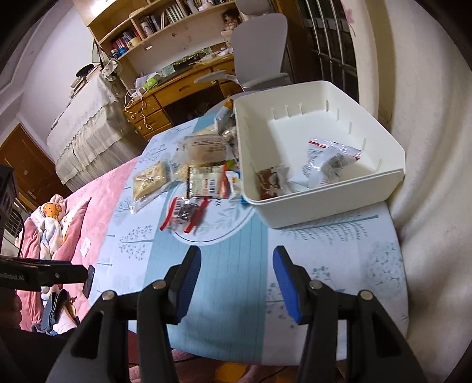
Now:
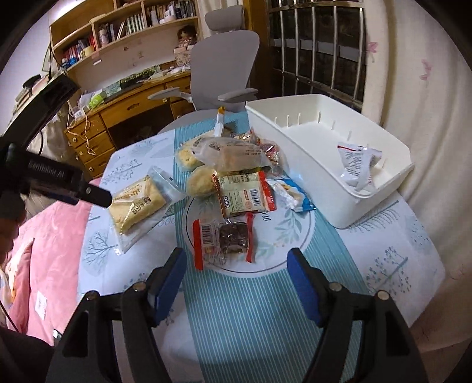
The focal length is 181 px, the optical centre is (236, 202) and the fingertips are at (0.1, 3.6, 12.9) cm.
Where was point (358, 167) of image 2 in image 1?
[309, 168]
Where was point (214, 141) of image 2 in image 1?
[187, 141]
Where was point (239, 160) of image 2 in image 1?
[202, 156]
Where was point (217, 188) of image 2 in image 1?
[188, 176]
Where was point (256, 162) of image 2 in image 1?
[220, 157]
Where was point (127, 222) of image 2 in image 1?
[139, 193]
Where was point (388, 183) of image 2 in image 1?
[317, 191]
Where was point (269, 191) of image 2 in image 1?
[226, 182]
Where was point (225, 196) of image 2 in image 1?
[191, 183]
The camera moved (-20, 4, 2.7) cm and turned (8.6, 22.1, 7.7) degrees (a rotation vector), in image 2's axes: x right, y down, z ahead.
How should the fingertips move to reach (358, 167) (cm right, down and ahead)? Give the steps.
Match in image 1: (309, 168)
Lens distortion: too large to triangulate
Estimated depth ≈ 24.3 cm
Right of the camera ≈ 20.1 cm
Down from the camera ≈ -5.8 cm
Offset = (right, down, depth) - fingertips = (20.1, -5.8, 24.3) - (0.1, 3.6, 12.9) = (20.0, -9.4, 11.4) cm
Would the fingertips close on that exact spot? no
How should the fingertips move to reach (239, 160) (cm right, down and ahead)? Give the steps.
Match in image 1: (202, 156)
Lens distortion: small
With the camera's turn undone = (202, 156) rotated by (-8.6, -22.1, -7.7) degrees = (117, 190)
Disparity in x = 117 - 239 = -122 px
Pixels from centre = 117 - 236 = -119 px
Depth = (focal length × move right - pixels from centre × move ahead) / disparity = (181 × (-20) - (-119) × 2.7) / (-122) = (-3620 - (-321.3)) / (-122) = -3298.7 / (-122) = 27.0 cm
Right of the camera ≈ 0.4 cm
Down from the camera ≈ -6.5 cm
Offset = (right, down, depth) - fingertips = (0.4, -6.5, 27.0) - (0.1, 3.6, 12.9) = (0.3, -10.1, 14.1) cm
Would the fingertips close on that exact spot? no
